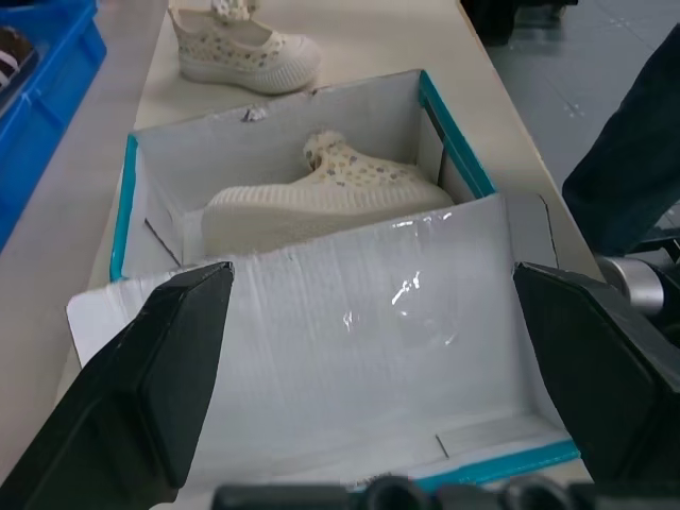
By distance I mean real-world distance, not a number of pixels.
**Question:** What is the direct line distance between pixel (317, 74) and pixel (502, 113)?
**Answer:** Approximately 197 mm.

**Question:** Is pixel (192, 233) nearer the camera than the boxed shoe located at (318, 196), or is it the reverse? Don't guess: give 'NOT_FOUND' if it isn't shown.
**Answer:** The boxed shoe located at (318, 196).

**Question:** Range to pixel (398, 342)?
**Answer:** Approximately 218 mm.

